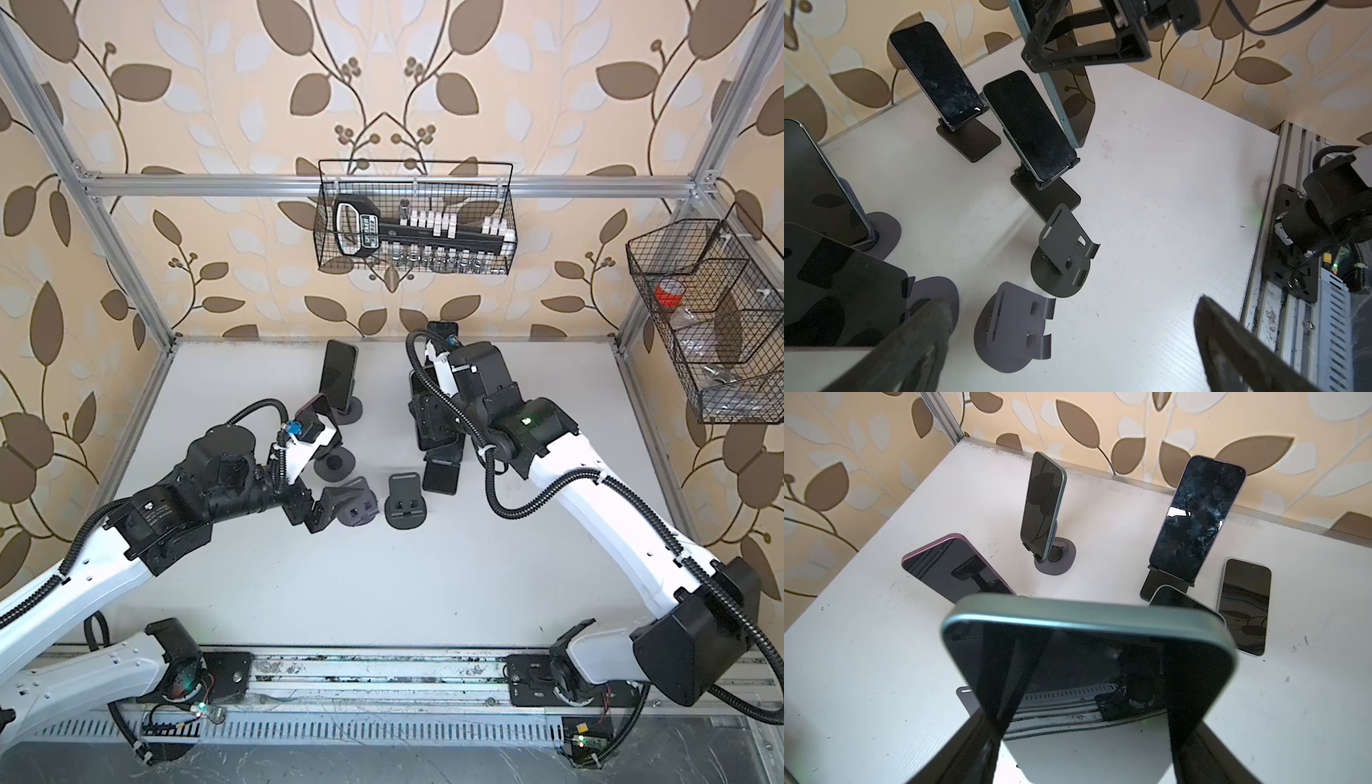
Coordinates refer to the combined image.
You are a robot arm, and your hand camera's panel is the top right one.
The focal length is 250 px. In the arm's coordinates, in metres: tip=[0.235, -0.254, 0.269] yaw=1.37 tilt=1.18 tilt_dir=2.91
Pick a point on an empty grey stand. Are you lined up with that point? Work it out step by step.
Empty grey stand: pixel (1065, 257)
Going straight down, the gripper lands at: (1055, 369)
Gap right in the image ~ 0.007 m
Gap up in the image ~ 0.096 m
Image right, in the arm's axes = (cos(yaw), sin(yaw)) = (cos(1.37), sin(1.37)) = (0.199, 0.980)
Image up, in the arm's axes = (-sin(yaw), cos(yaw)) = (-0.980, 0.199)
Move = gap right * image right + gap up * image up = 0.007 * (0.199, 0.980) + 0.096 * (-0.980, 0.199) = (-0.093, 0.026) m
Goal = tip + move = (0.235, -0.254) + (-0.093, 0.026) = (0.142, -0.228) m
Distance to move = sqrt((-0.093)**2 + 0.026**2) = 0.097 m
Lined up (within 0.02 m)? 0.097 >= 0.02, so no
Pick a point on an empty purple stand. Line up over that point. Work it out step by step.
Empty purple stand: pixel (1016, 325)
Going straight down, the gripper lands at: (1055, 369)
Gap right in the image ~ -0.043 m
Gap up in the image ~ 0.029 m
Image right, in the arm's axes = (cos(yaw), sin(yaw)) = (cos(1.37), sin(1.37)) = (0.199, 0.980)
Image up, in the arm's axes = (-sin(yaw), cos(yaw)) = (-0.980, 0.199)
Move = gap right * image right + gap up * image up = -0.043 * (0.199, 0.980) + 0.029 * (-0.980, 0.199) = (-0.037, -0.036) m
Goal = tip + move = (0.235, -0.254) + (-0.037, -0.036) = (0.198, -0.290) m
Distance to move = sqrt((-0.037)**2 + (-0.036)**2) = 0.052 m
Already lined up (within 0.02 m)? 0.052 >= 0.02, so no
